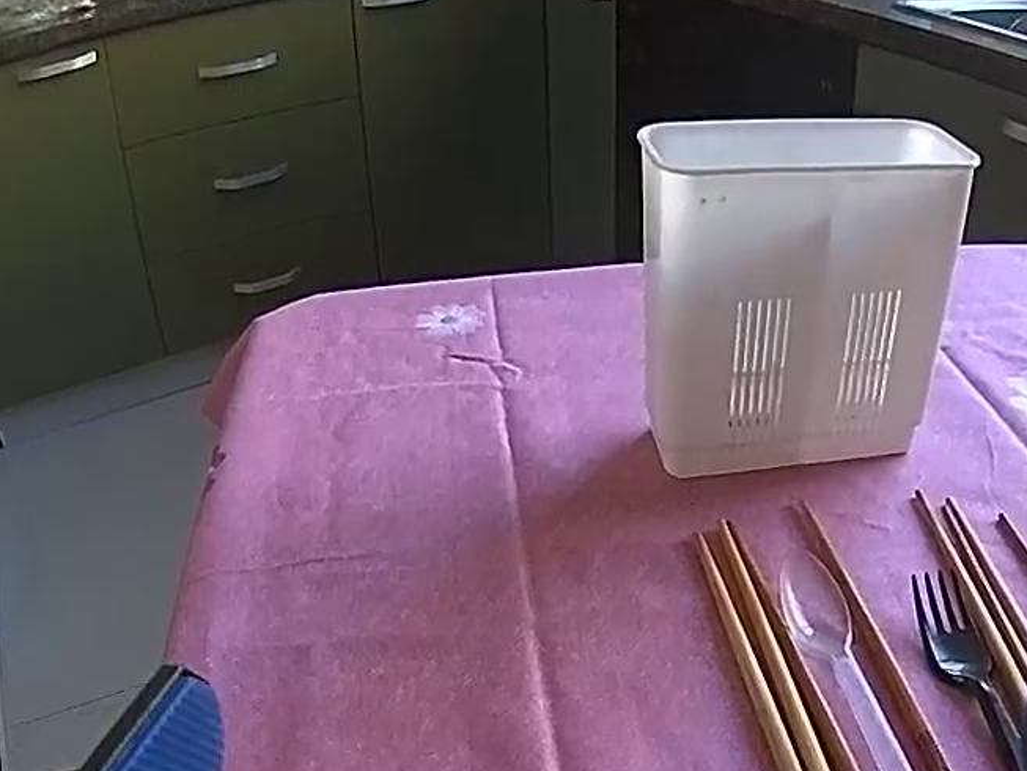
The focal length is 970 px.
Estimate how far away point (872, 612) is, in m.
0.384
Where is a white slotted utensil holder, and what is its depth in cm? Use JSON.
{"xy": [806, 301], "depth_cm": 41.2}
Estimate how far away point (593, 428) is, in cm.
49.7
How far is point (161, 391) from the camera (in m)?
1.844
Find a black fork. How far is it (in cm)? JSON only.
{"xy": [955, 663], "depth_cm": 35.6}
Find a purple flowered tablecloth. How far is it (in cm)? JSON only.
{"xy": [472, 718], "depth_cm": 34.0}
